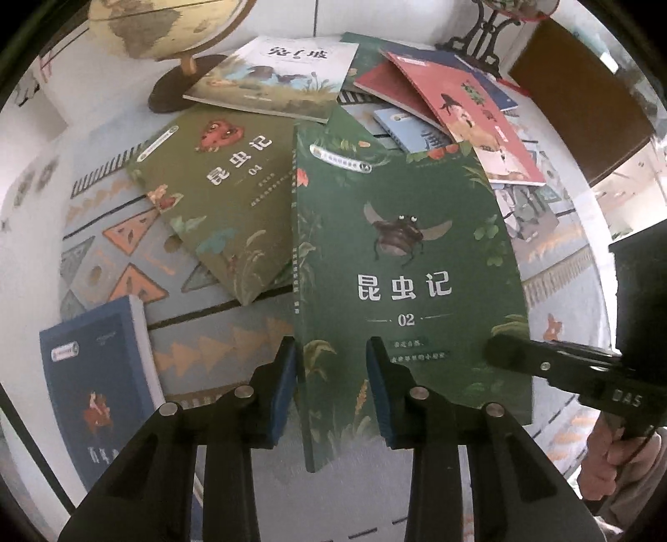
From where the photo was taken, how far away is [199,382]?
162mm

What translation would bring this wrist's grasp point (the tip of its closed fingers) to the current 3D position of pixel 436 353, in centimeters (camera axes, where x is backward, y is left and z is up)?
(-0.9, -6.3, -1.0)

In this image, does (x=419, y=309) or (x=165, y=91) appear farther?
(x=165, y=91)

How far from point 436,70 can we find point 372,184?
10.39 inches

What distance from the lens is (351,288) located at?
0.151 m

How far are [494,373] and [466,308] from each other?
47 mm

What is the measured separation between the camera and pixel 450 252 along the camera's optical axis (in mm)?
153

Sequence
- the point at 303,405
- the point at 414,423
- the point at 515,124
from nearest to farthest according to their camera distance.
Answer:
1. the point at 414,423
2. the point at 303,405
3. the point at 515,124

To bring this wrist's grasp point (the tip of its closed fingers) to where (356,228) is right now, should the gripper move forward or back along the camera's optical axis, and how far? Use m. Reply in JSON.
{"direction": "forward", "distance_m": 0.033}

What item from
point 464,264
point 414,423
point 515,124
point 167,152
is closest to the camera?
point 414,423

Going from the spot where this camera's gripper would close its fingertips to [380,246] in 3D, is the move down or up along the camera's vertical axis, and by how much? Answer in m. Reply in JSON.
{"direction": "up", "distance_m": 0.056}

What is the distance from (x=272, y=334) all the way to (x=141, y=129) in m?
0.303

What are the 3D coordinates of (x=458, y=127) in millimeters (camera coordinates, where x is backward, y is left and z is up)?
(-218, -138, 164)

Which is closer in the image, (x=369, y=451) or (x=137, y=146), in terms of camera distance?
(x=369, y=451)

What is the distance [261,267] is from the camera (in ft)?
0.600

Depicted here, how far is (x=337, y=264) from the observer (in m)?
0.151

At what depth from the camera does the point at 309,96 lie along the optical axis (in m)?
0.227

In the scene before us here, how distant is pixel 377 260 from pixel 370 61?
0.313m

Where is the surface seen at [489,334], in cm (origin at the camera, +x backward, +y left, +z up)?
(-13.4, -9.7, -3.4)

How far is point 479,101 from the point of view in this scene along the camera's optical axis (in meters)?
0.249

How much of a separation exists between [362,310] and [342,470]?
129 millimetres

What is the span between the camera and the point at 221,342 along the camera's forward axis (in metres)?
0.171

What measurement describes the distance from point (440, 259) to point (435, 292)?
0.023 meters

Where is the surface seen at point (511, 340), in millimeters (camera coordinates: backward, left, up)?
(-121, -106, -37)

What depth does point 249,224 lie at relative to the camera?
18.7 cm

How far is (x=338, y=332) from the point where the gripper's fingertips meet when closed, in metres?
0.009
